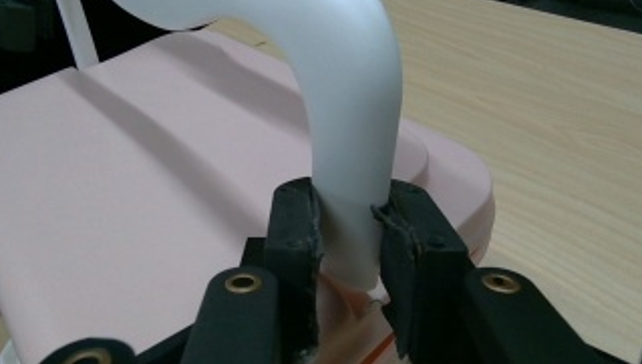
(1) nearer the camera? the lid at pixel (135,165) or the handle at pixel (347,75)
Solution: the handle
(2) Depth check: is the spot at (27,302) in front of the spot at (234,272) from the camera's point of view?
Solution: no
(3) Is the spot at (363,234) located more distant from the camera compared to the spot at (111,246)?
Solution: no
